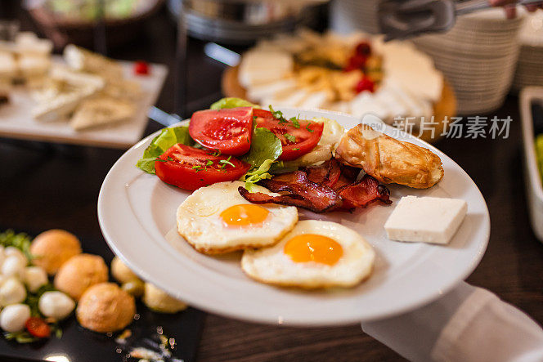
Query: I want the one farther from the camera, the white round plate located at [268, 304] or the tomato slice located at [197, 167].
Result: The tomato slice
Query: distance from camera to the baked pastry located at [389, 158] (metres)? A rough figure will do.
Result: Around 0.66 m
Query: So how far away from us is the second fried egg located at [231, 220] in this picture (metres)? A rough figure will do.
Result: Around 0.62 m
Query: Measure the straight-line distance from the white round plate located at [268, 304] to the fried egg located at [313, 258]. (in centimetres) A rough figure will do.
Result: Around 5 cm
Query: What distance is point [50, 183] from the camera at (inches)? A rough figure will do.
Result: Around 46 in
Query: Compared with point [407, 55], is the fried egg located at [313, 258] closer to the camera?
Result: Yes
